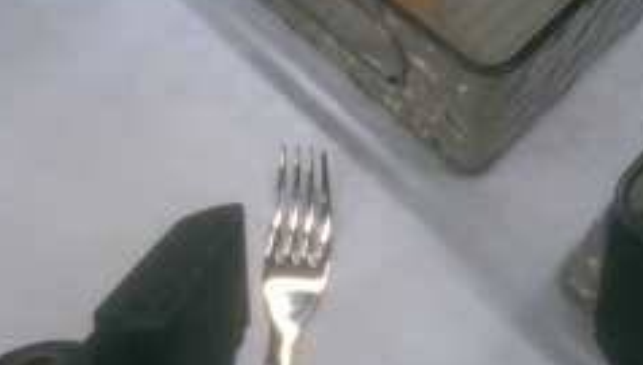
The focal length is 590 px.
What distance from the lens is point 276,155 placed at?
0.241 meters

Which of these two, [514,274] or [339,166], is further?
[339,166]

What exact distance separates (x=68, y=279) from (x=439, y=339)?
144 millimetres

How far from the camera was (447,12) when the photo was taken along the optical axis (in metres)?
0.250

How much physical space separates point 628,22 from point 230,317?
0.672 feet

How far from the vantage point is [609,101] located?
22.7 centimetres

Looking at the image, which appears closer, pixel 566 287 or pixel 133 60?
pixel 566 287

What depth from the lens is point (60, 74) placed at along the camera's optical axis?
27.3 centimetres

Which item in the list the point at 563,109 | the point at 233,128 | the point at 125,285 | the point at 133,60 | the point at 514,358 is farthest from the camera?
the point at 133,60

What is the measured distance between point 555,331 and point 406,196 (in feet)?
0.240

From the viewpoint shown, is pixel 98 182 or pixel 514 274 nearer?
pixel 514 274

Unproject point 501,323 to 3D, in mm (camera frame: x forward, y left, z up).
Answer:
(202, -64, -50)

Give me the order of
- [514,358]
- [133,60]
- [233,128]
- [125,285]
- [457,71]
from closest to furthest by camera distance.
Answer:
[125,285], [457,71], [514,358], [233,128], [133,60]

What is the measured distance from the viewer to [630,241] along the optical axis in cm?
8.3

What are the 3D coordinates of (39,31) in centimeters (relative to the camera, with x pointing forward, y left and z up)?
(28.5, 13.0, 7.0)

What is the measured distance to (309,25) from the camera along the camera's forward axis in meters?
0.236

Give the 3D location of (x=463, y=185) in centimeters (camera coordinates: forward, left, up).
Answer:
(22.3, -5.5, -0.1)

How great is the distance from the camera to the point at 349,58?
0.743ft

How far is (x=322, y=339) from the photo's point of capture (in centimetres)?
21.0

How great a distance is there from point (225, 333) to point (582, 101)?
7.58 inches

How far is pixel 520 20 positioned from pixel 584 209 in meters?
0.085

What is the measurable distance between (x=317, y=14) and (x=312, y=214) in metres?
0.075

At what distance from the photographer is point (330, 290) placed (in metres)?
0.217
